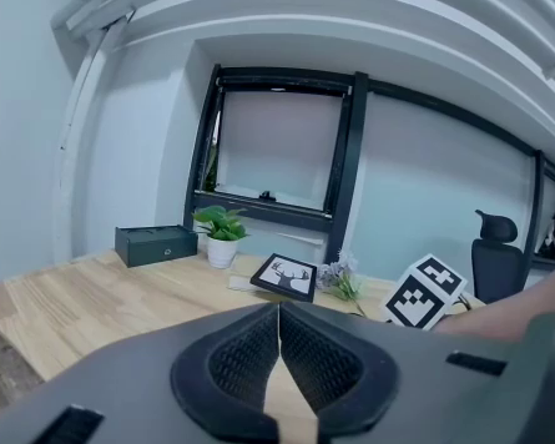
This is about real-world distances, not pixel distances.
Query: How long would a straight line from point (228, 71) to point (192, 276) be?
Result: 121.4 cm
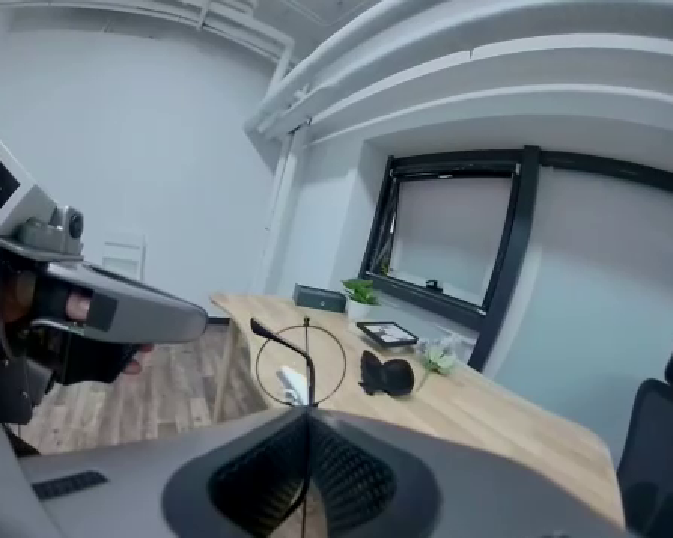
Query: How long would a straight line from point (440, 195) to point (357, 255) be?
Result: 66.8 cm
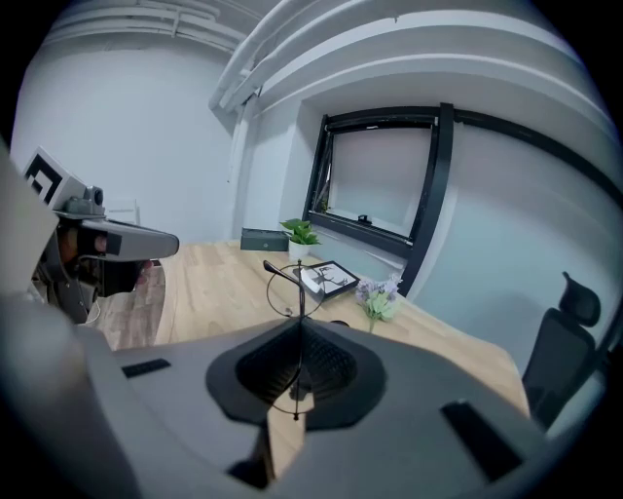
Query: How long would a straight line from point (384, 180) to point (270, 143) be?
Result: 101.1 cm
